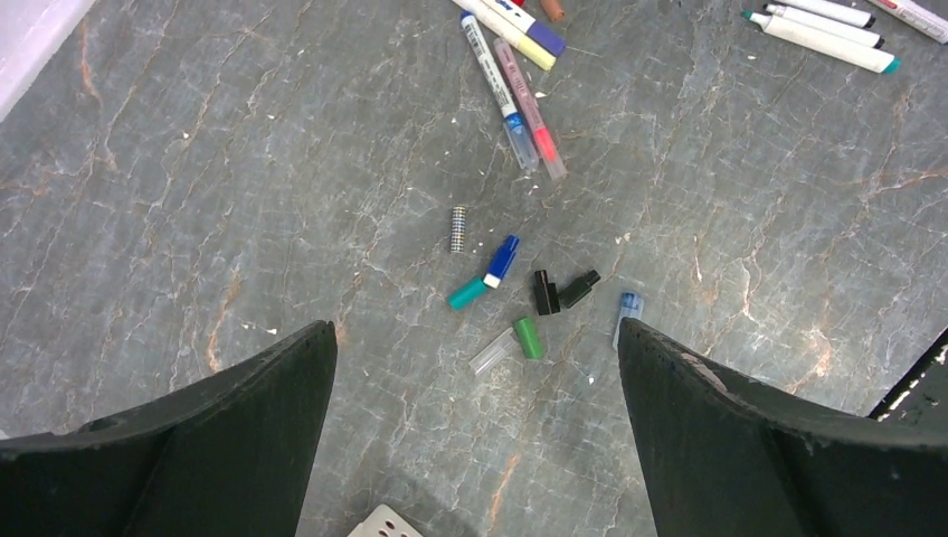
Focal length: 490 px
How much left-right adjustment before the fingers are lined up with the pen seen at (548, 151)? right: 5.4cm
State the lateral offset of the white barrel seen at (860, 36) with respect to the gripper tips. right: 27.4cm
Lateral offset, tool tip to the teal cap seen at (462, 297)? left: 1.2cm
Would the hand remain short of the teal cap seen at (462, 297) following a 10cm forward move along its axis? yes
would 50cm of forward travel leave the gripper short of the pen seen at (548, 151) no
